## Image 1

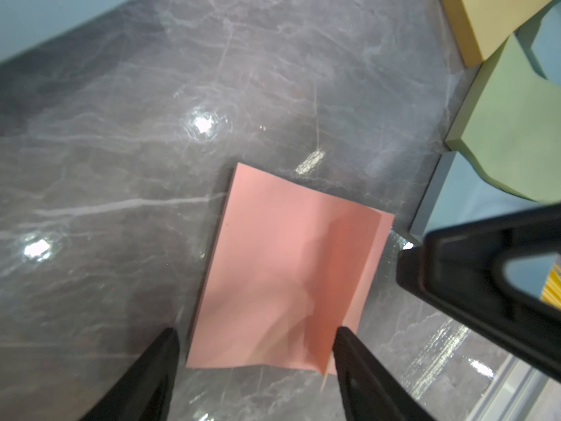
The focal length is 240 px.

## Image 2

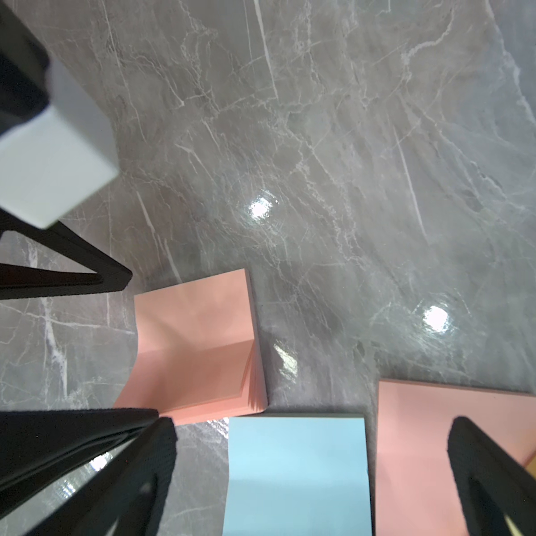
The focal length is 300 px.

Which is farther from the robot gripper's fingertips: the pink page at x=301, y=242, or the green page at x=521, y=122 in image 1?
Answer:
The green page.
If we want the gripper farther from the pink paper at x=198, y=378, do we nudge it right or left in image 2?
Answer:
Right.
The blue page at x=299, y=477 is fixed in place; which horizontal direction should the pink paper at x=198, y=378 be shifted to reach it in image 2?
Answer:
Right.
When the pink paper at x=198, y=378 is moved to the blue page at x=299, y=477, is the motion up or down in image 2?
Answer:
Down.
